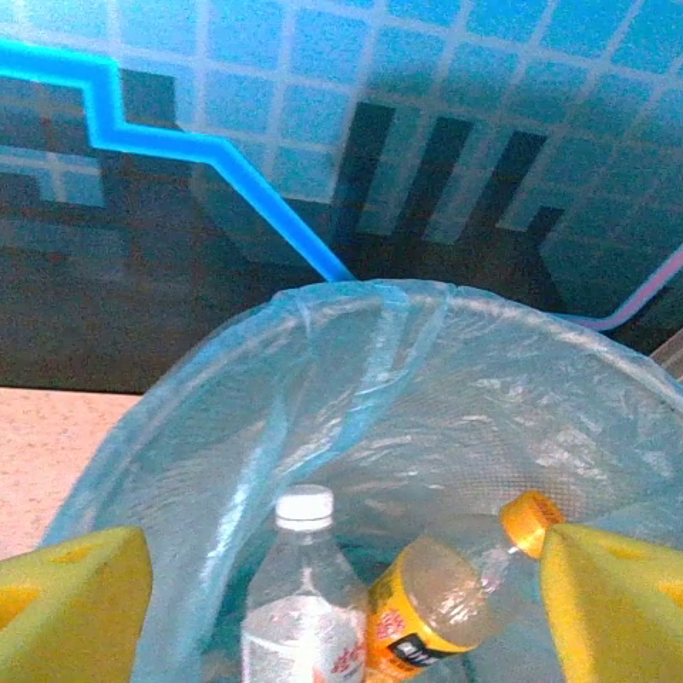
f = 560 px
> Is it true or false that the white-capped bottle @ (296, 605) lies on the side of the orange-capped bottle @ (448, 598) opposite the right? Format: JSON
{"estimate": "true"}
> Were the orange-capped bottle @ (448, 598) and the white-capped bottle @ (296, 605) swapped, would the camera then see the white-capped bottle @ (296, 605) to the left or right of the orange-capped bottle @ (448, 598)? Format: JSON
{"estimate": "right"}
